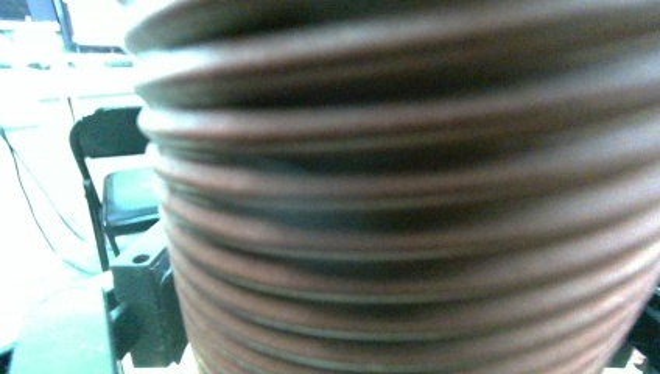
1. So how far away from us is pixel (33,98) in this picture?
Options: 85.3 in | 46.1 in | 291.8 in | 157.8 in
46.1 in
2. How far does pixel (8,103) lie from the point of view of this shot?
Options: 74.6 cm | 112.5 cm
112.5 cm
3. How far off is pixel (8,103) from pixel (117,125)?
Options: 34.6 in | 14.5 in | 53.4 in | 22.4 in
22.4 in
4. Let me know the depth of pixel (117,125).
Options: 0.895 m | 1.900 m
0.895 m
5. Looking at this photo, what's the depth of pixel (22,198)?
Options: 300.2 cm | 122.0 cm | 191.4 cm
122.0 cm
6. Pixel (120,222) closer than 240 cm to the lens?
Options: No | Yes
Yes
